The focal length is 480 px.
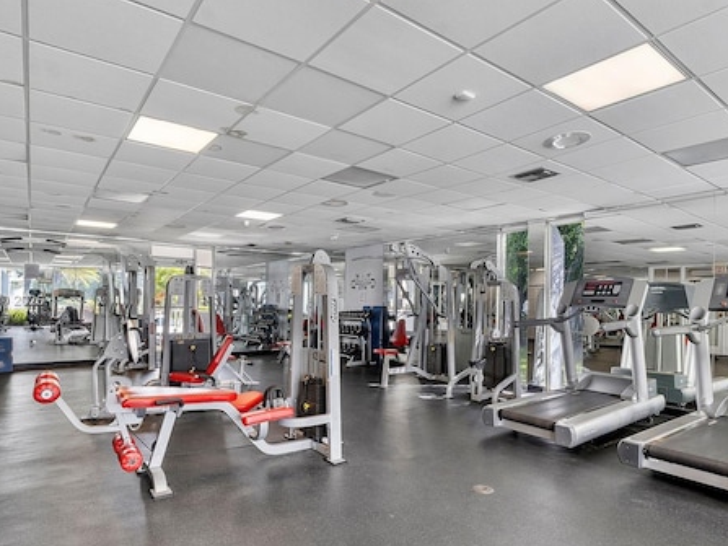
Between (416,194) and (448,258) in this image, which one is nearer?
(416,194)

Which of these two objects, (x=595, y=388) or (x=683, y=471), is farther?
(x=595, y=388)

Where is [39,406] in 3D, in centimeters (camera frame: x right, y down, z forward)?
(-395, 164, 565)

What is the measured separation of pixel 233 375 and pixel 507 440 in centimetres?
421

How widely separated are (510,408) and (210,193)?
14.5ft

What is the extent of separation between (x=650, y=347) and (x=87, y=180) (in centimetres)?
737

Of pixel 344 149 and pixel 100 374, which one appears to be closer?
pixel 344 149

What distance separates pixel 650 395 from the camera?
4.92 meters

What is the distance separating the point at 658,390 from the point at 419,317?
3.63m

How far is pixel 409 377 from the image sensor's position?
27.3 feet

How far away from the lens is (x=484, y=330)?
6842 millimetres

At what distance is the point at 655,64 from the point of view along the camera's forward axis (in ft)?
9.51

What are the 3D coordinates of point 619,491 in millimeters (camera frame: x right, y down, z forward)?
(1816, 1559, 3328)

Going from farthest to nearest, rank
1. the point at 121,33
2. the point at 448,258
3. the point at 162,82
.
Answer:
the point at 448,258 > the point at 162,82 > the point at 121,33

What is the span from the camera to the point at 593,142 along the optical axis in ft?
13.7

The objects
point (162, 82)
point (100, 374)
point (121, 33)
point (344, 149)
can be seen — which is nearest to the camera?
point (121, 33)

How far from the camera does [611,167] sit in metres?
4.81

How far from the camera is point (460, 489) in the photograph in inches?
130

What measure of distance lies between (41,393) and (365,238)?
7588mm

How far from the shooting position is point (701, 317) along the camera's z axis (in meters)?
4.13

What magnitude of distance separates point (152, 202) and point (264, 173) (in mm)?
2365

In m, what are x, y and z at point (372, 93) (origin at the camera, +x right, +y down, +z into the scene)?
(0.05, -1.20, 3.31)

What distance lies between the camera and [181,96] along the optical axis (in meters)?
3.40
